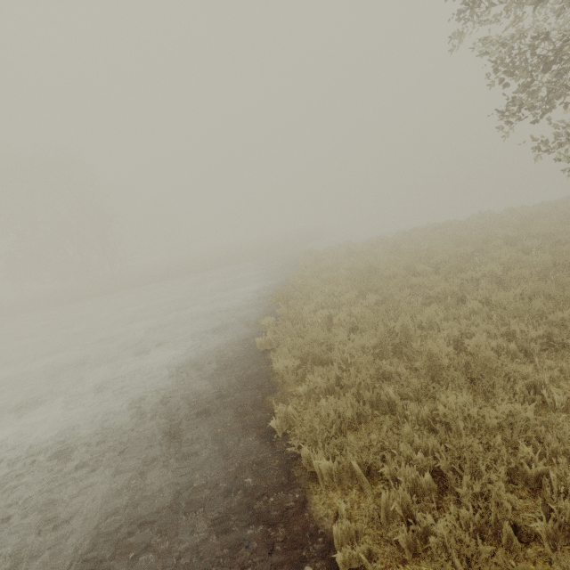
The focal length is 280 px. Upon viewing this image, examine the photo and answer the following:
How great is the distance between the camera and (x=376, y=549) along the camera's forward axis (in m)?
2.44

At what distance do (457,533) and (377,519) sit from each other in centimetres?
82

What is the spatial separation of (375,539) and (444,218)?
2898cm

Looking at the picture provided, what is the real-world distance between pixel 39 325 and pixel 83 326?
637cm

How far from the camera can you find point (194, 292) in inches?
701

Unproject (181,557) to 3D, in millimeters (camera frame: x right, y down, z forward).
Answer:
(-1059, 2786, 2908)

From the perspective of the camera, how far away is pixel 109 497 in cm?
387

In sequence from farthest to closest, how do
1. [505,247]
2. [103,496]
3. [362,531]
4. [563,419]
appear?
[505,247] → [103,496] → [563,419] → [362,531]

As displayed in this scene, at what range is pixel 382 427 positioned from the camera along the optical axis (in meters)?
3.92

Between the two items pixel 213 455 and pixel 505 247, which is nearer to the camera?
pixel 213 455

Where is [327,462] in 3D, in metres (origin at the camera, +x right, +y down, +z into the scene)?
(0.48, 2.01, 3.23)

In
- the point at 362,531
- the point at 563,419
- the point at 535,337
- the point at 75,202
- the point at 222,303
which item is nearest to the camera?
the point at 362,531

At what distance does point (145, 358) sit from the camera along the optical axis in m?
8.66

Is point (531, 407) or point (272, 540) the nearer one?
point (272, 540)

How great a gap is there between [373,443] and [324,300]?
5621 millimetres

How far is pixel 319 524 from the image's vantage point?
114 inches

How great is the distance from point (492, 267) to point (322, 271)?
6.80m

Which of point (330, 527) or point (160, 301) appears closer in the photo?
point (330, 527)

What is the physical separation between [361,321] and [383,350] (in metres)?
0.91

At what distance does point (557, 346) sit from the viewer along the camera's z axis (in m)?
4.50

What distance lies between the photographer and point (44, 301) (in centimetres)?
2733

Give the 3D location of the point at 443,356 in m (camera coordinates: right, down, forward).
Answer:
(2.35, 1.06, 4.21)
